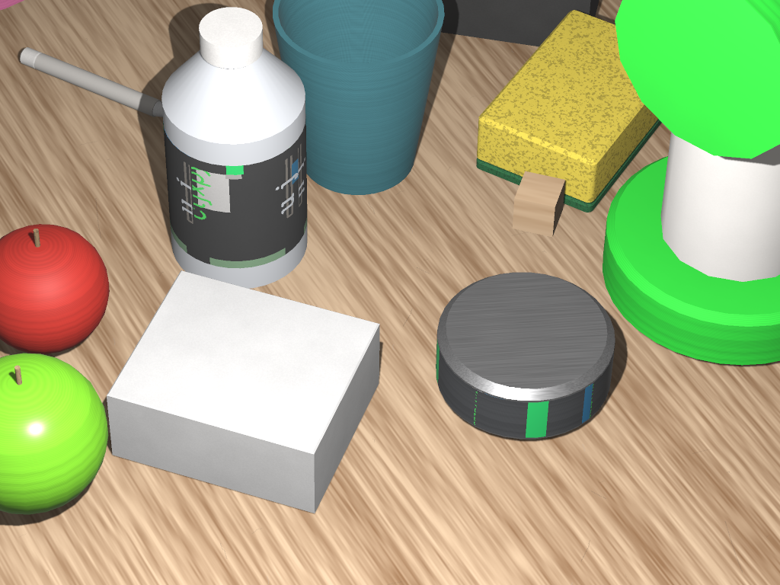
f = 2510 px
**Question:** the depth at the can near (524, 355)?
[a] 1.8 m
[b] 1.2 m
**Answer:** b

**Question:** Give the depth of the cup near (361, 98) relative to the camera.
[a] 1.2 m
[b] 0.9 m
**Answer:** a

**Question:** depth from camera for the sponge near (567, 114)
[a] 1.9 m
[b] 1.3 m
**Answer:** b

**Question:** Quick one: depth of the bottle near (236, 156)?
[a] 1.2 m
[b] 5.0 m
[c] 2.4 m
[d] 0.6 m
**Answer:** a

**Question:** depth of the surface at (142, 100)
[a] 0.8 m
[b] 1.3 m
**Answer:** b

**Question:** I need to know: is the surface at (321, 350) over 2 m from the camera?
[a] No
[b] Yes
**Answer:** a

